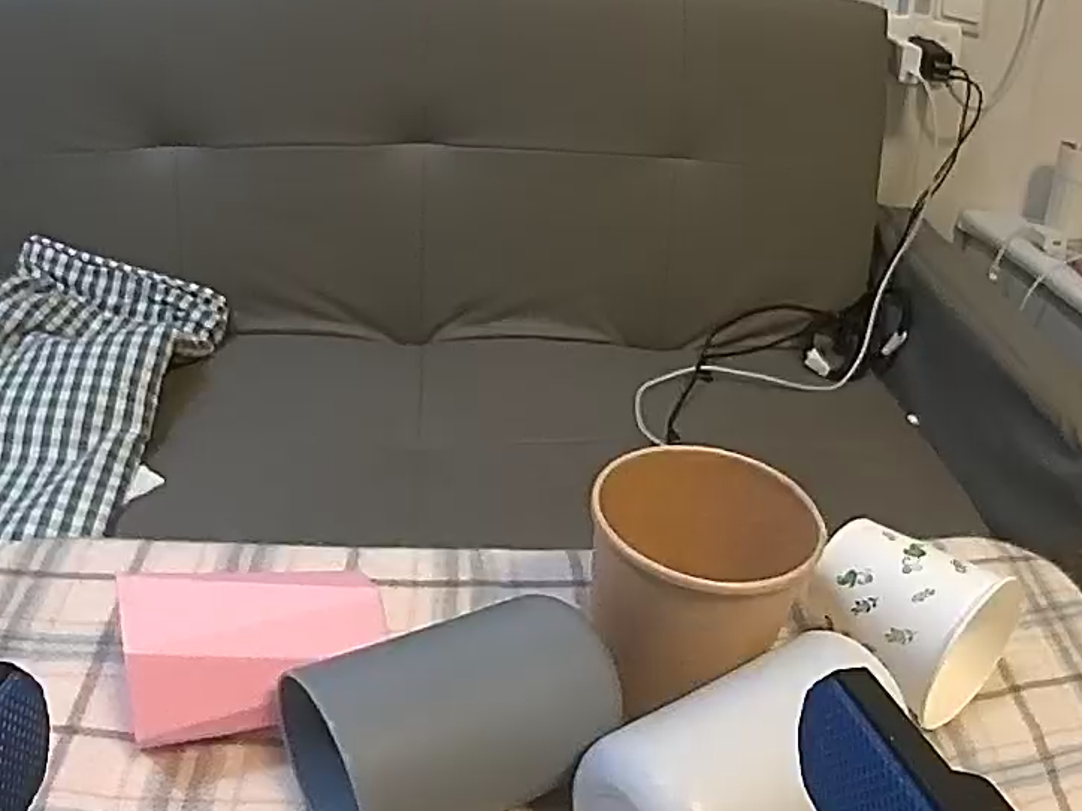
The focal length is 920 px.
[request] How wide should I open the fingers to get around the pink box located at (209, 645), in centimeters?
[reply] 5.7 centimeters
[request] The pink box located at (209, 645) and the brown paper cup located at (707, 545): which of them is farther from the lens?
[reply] The brown paper cup
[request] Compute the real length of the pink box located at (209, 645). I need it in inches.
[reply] 3.6 inches
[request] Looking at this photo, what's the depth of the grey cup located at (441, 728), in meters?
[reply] 0.268 meters
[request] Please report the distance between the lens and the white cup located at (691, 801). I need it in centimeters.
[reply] 24.4 centimeters
